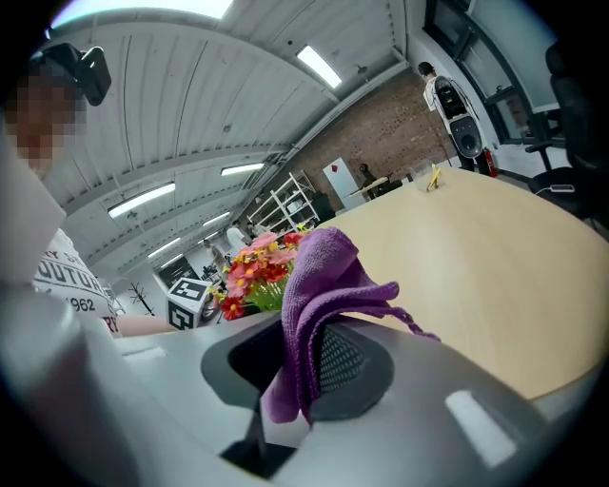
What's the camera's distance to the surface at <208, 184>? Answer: 3.46 m.
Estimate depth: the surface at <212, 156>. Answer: 2.36 m.
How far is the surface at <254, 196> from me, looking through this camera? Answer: 5.56 m.
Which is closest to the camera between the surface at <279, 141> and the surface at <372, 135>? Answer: The surface at <372, 135>.
